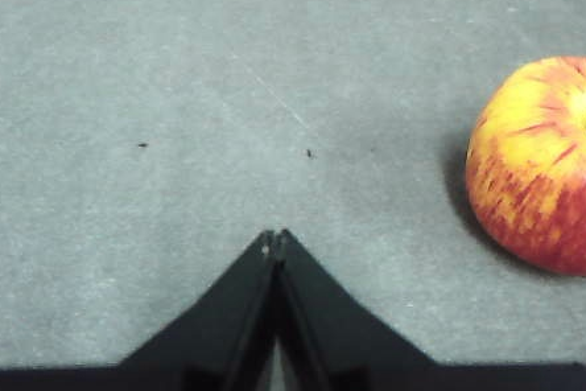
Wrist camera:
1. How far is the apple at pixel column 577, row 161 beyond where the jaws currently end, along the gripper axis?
about 5.2cm
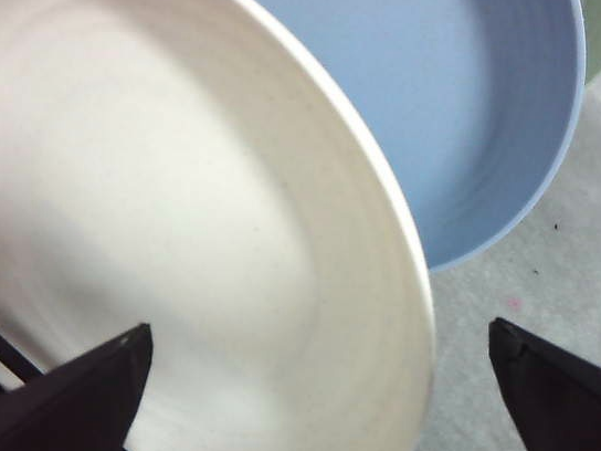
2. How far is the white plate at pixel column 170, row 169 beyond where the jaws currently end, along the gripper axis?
about 4.7cm
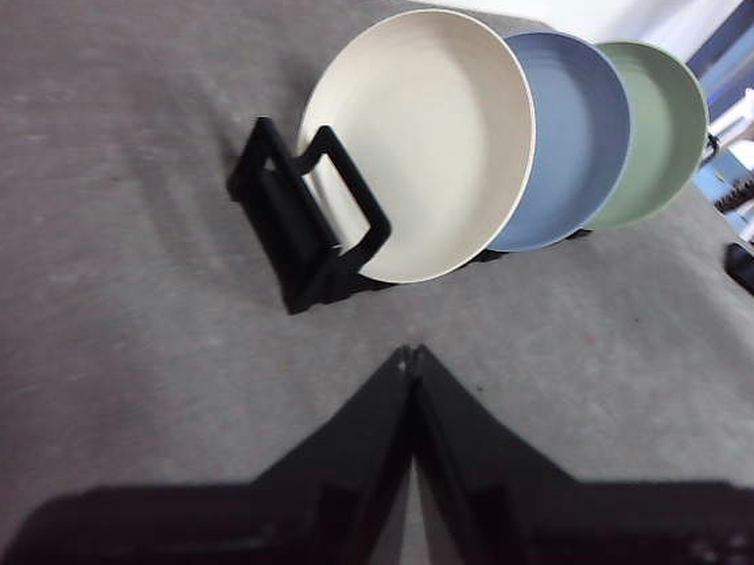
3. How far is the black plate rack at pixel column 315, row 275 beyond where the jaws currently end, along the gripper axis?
about 26.0cm
